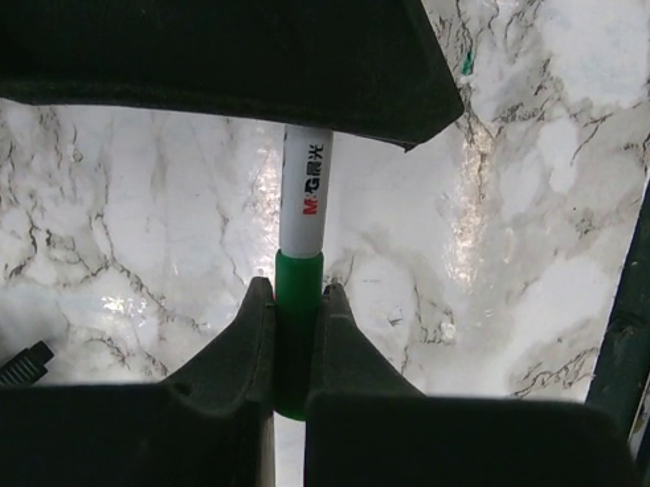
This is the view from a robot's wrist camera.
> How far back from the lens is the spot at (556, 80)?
179 millimeters
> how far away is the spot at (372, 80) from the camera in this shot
95 millimeters
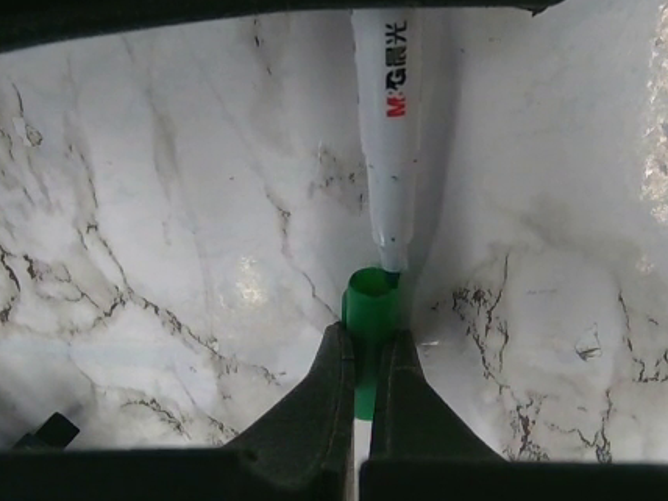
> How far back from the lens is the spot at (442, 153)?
129 millimeters
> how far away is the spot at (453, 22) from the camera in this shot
116 millimeters
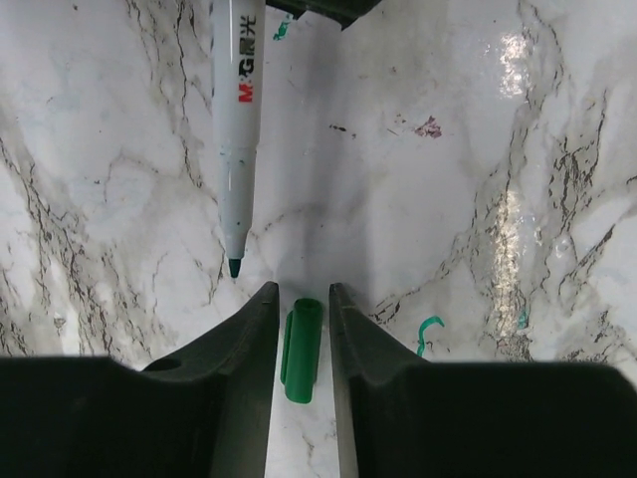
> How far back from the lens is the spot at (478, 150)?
131 millimeters
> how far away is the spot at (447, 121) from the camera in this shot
131 millimeters
